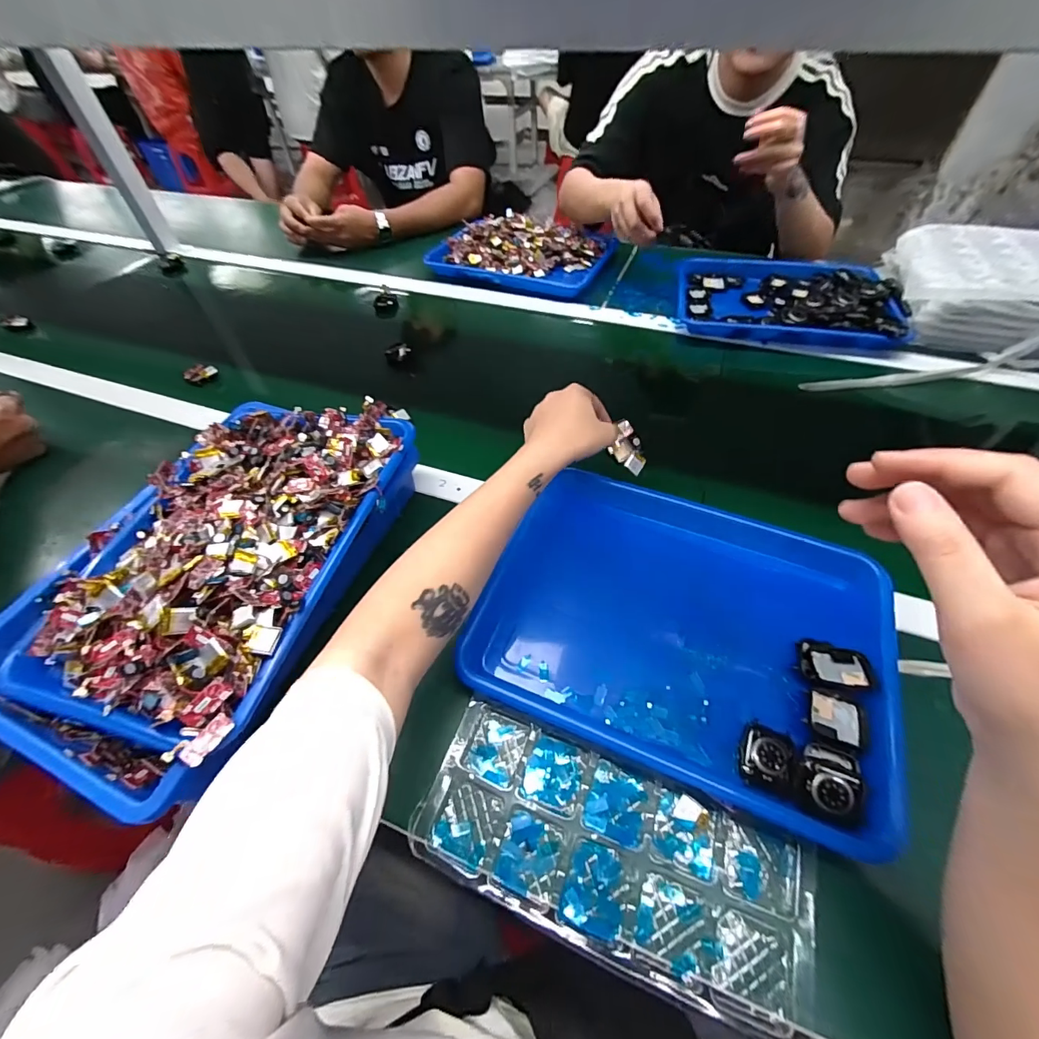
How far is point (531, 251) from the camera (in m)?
0.867
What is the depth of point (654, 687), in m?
0.389
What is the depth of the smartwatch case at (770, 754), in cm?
33.0
